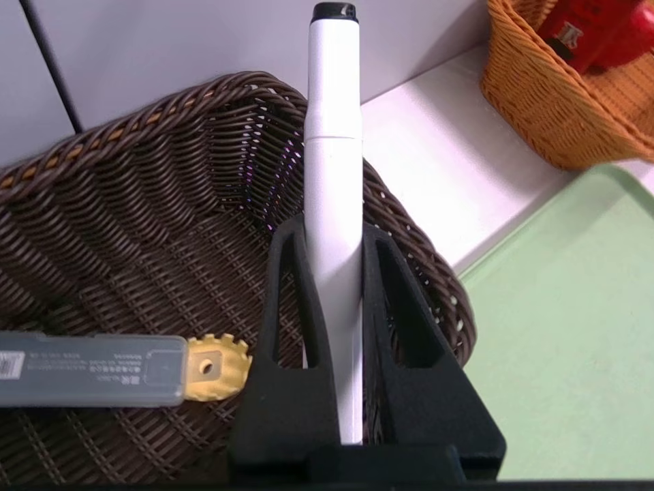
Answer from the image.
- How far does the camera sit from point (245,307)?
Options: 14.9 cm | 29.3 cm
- 29.3 cm
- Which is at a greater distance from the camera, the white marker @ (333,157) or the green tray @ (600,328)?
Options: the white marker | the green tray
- the green tray
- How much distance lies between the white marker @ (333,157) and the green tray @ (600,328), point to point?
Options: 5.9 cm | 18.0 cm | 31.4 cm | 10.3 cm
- 31.4 cm
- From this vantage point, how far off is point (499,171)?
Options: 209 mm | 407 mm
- 407 mm
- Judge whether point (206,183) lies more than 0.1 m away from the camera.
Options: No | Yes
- Yes
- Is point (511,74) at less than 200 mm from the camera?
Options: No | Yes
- No
